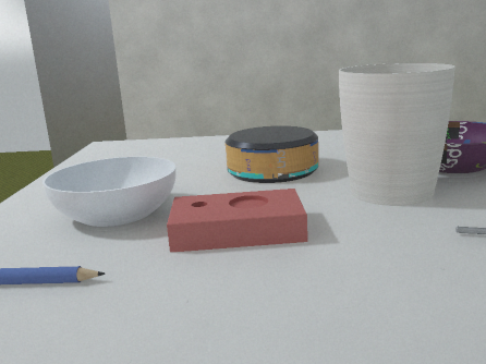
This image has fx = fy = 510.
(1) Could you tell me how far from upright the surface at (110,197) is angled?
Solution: 7 degrees.
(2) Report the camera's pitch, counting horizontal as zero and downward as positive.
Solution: 17 degrees.
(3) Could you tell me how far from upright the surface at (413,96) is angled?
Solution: 3 degrees.
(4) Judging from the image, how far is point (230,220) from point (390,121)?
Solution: 5 inches.
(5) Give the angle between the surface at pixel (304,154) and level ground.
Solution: 90 degrees.
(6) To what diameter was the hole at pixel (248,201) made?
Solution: 1 inch.
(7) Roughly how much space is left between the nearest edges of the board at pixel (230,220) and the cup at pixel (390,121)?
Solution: 2 inches.
